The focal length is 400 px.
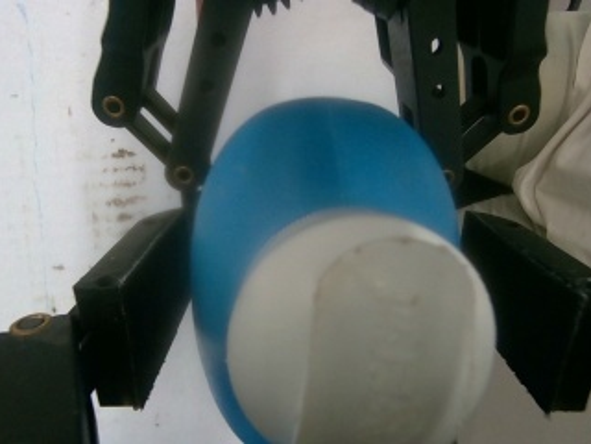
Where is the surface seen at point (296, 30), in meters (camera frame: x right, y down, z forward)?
(0.000, -0.137, 0.286)

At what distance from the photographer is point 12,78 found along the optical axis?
274 mm

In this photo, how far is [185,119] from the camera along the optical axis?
0.076 metres

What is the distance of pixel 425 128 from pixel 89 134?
0.876 ft

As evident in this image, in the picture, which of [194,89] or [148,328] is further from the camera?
[148,328]

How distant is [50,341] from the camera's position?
0.077m

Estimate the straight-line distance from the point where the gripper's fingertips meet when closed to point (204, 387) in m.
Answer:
0.232

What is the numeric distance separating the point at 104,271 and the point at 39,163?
9.46 inches

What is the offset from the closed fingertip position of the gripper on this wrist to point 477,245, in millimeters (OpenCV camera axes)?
(47, -1, 5)

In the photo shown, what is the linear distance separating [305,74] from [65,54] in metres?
0.170

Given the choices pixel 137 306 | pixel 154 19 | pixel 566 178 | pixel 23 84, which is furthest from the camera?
pixel 566 178

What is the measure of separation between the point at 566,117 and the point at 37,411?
1.628 ft

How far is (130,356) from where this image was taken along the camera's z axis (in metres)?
0.087

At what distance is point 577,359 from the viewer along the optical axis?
0.087 m

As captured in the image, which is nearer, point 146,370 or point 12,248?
point 146,370

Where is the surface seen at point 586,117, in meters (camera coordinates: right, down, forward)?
(0.288, -0.103, 0.402)

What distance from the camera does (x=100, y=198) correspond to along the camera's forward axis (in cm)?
28.4

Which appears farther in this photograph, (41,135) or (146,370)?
(41,135)

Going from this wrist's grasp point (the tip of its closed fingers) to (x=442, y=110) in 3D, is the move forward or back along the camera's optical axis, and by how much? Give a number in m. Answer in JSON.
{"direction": "back", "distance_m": 0.035}

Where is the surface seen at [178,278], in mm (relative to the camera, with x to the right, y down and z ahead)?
(-34, 16, 114)

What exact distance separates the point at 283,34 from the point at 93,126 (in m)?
0.151

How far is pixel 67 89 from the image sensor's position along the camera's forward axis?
277 millimetres

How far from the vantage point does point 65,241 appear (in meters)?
0.284

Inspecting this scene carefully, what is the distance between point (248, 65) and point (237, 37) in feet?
0.756

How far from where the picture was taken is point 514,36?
0.234 feet

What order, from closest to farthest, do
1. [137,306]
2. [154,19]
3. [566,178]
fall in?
[154,19]
[137,306]
[566,178]

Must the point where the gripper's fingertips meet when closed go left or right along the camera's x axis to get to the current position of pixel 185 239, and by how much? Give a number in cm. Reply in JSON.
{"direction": "left", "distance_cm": 3.9}
